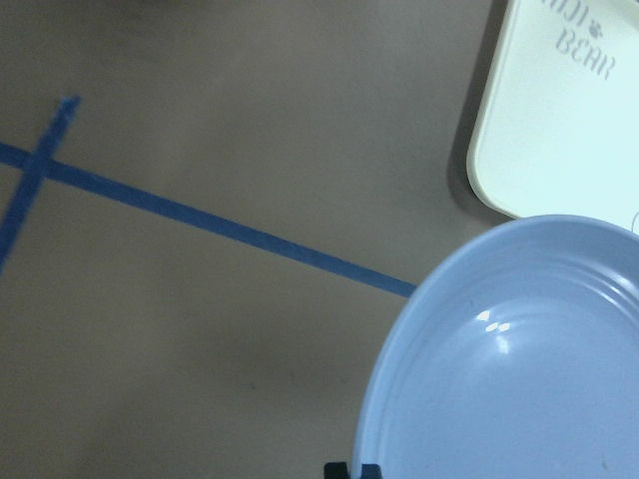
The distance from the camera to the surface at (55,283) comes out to 241 millimetres.
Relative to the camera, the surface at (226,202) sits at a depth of 274 millimetres.
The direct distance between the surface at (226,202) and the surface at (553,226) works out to 174 millimetres.
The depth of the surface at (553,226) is 188 millimetres.
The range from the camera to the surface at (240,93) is 280 millimetres.
